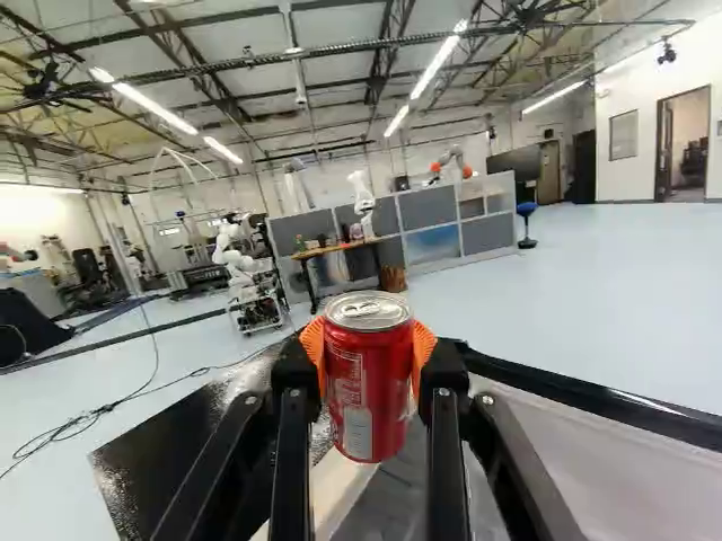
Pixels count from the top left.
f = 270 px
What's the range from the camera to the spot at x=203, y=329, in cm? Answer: 332.5cm.
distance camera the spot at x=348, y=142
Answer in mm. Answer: Close to 7307mm.
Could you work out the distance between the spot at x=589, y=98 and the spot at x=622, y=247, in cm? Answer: 599.0cm
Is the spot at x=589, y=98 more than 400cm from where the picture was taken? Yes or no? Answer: Yes
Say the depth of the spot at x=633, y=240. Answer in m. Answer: Approximately 3.684m.
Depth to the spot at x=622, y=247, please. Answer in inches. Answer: The depth is 137.9in.
